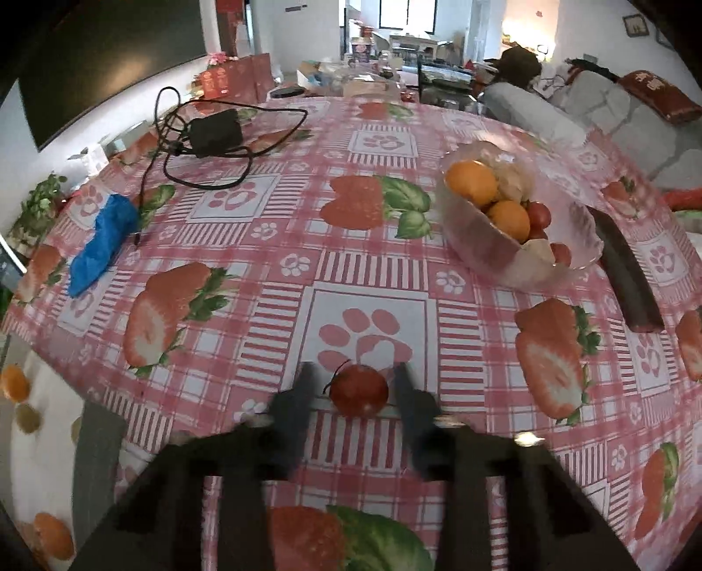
The small red tomato @ column 359, row 390 is at a depth of 4.2 in.
The black power adapter @ column 215, row 129 is at a depth of 9.8 in.
The point at column 484, row 210 is at a depth of 6.3 in.
The point at column 578, row 281 is at a depth of 6.4 in.
The point at column 279, row 471 is at a depth of 2.6 in.
The point at column 161, row 293 is at a depth of 6.1 in.
